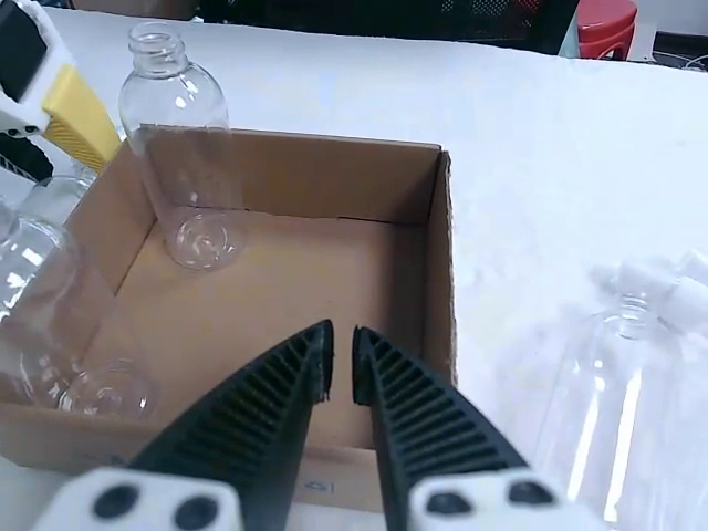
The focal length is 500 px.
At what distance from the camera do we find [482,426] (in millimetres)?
93

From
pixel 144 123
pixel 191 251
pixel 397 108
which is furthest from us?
pixel 397 108

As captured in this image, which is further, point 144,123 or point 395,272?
point 395,272

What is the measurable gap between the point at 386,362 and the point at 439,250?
0.375 ft

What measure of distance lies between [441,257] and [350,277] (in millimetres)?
62

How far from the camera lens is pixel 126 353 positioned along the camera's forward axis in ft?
0.738

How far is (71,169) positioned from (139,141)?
14.0cm

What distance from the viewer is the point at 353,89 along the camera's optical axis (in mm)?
386

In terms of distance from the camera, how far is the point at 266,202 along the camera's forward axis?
28.3 cm

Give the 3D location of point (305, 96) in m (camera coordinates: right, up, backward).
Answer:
(-0.044, 0.127, -0.376)

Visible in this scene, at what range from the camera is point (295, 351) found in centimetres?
12.4

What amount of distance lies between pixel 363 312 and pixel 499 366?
70mm

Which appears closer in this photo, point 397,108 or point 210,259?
point 210,259

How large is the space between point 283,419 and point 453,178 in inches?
9.88

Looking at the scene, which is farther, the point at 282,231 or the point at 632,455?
the point at 282,231

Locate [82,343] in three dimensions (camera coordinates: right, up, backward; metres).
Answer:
(-0.119, -0.033, -0.213)

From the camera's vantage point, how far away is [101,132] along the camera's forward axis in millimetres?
236

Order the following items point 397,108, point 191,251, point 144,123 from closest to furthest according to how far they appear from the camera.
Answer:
1. point 144,123
2. point 191,251
3. point 397,108

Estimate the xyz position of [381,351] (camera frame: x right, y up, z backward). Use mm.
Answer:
(4, -21, -125)

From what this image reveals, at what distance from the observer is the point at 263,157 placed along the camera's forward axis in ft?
0.850

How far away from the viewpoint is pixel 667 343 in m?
0.246

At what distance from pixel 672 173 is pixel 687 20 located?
94.19 inches

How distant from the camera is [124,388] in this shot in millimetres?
211
